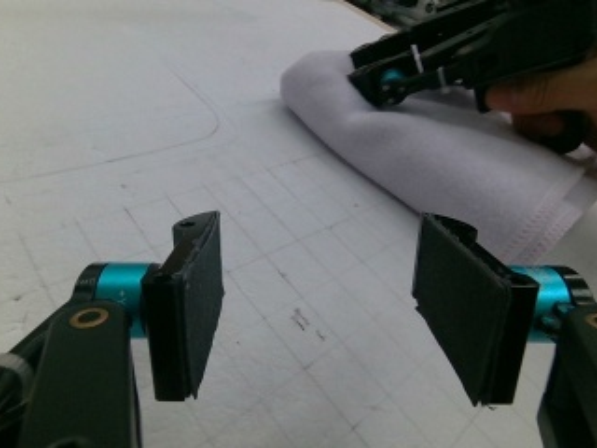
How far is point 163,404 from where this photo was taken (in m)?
0.117

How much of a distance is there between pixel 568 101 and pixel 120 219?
0.235 metres

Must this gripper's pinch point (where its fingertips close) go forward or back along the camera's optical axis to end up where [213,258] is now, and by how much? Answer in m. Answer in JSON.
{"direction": "back", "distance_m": 0.021}

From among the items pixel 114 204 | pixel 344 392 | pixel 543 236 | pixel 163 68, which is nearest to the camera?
pixel 344 392

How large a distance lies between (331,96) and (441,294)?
0.175m

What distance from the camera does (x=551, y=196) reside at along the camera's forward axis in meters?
0.199

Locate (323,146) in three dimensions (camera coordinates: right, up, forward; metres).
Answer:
(0.015, 0.048, 0.252)

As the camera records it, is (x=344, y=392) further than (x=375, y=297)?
No

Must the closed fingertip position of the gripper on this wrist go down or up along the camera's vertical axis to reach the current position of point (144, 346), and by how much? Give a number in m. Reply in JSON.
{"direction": "down", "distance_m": 0.027}

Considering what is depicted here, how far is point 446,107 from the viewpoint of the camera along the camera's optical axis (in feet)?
0.828

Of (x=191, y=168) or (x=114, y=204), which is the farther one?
(x=191, y=168)

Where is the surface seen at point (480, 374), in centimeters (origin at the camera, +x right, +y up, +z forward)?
(3.4, -2.8, 7.6)

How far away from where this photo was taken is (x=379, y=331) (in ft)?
0.533

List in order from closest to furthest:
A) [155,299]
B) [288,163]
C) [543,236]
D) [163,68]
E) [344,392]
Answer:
[155,299]
[344,392]
[543,236]
[288,163]
[163,68]

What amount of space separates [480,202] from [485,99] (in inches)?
3.00

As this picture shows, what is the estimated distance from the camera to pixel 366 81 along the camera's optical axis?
232 mm

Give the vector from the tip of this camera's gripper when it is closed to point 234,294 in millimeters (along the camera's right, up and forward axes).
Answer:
(-29, -19, 39)

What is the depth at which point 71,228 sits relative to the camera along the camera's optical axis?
0.496 feet

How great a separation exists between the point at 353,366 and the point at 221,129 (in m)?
0.150

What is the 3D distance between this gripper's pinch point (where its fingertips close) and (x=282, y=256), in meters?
0.063

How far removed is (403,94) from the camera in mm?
228

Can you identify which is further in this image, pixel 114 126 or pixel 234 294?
pixel 114 126

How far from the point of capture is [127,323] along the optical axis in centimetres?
6.5

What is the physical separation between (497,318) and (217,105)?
0.217 meters

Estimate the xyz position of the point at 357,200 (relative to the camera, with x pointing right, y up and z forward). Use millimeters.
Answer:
(32, 13, 222)

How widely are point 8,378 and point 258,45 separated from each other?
1.083 ft

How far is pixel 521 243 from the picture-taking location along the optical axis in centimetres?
19.6
